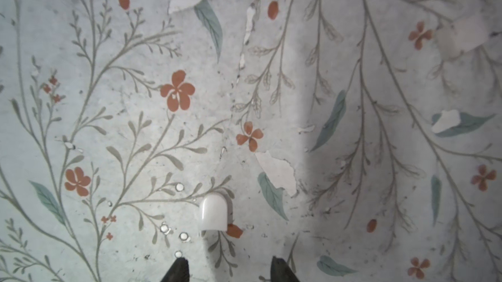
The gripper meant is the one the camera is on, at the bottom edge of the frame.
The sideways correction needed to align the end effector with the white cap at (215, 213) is 1 centimeter left.
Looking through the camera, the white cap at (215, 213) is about 11 centimeters away.
